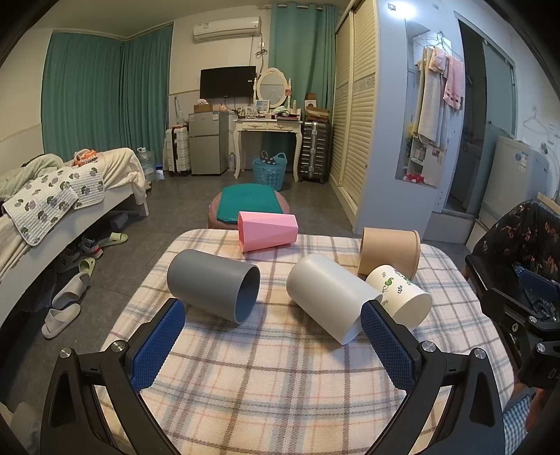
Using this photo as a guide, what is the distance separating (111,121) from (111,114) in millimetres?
123

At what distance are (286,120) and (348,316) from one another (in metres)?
2.324

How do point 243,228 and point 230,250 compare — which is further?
point 230,250

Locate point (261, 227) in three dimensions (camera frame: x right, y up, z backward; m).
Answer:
(-0.017, 0.019, -0.346)

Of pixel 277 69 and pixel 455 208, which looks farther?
pixel 277 69

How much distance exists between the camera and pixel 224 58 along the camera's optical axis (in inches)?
78.81

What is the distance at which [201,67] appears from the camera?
6.813ft

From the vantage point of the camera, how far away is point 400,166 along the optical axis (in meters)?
1.152

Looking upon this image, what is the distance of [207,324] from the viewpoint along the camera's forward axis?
24.0 cm

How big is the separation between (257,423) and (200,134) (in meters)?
2.695

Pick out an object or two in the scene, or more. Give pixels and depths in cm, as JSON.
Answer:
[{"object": "leaf-printed white paper cup", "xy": [399, 292], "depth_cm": 20.7}, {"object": "brown paper cup", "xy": [389, 250], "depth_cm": 26.9}]

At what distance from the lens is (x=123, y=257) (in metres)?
1.108

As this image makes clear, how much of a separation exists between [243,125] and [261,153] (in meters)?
0.494

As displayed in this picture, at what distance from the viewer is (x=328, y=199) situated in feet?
6.580

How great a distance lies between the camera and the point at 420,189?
1.202 metres

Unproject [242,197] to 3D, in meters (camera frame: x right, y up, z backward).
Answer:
(-0.097, 0.136, -0.692)

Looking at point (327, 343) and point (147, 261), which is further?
point (147, 261)

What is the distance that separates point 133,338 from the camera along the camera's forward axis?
68mm
